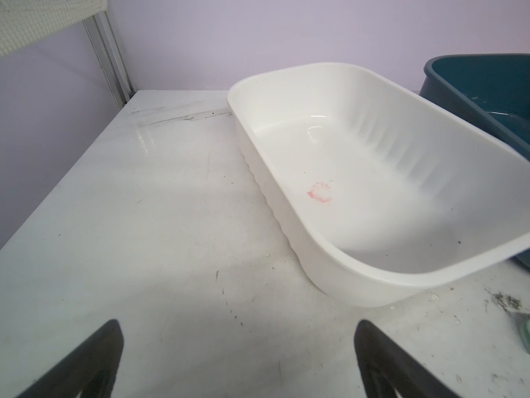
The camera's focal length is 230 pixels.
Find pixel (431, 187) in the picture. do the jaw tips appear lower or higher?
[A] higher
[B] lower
B
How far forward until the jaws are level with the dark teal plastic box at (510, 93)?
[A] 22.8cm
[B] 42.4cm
A
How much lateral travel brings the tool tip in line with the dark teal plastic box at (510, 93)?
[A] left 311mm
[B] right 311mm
B
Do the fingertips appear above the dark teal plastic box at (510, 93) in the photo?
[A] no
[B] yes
A
